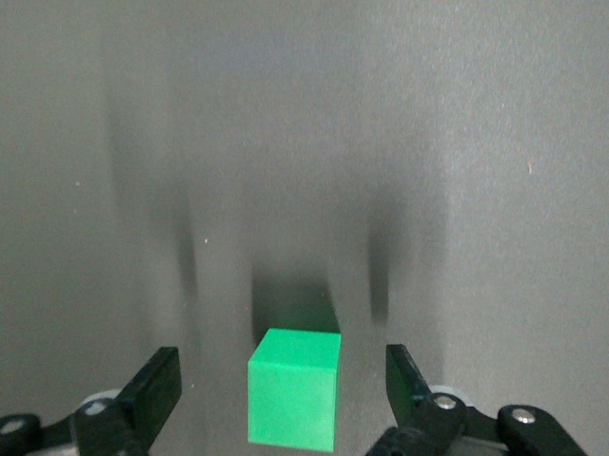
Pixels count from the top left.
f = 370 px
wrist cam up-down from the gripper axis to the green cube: 1.3 cm up
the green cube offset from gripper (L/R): 0.5 cm right
